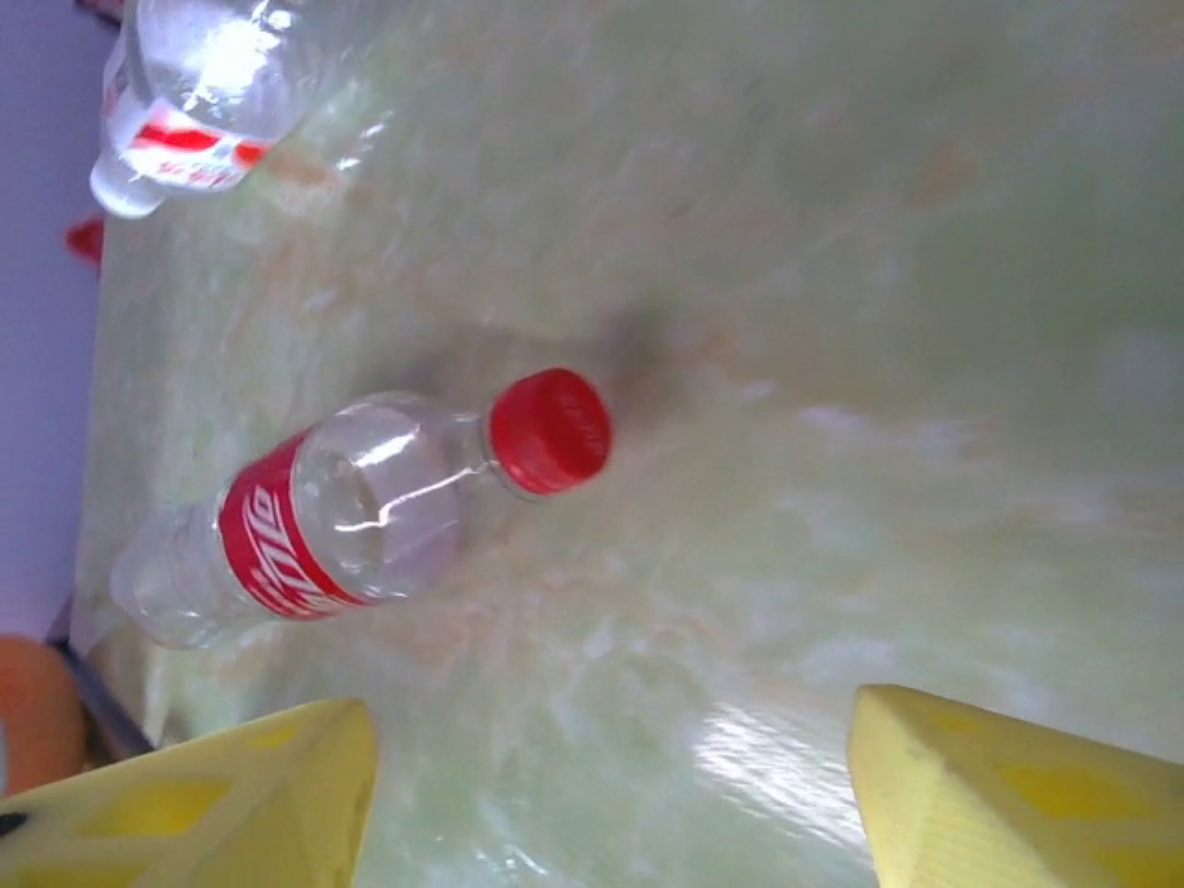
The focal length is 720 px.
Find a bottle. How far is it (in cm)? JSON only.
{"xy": [356, 517], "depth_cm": 19.3}
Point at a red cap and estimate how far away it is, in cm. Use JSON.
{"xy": [548, 420], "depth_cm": 16.7}
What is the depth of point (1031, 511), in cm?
14.1
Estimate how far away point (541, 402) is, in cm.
16.8
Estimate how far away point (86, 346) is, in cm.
55.6
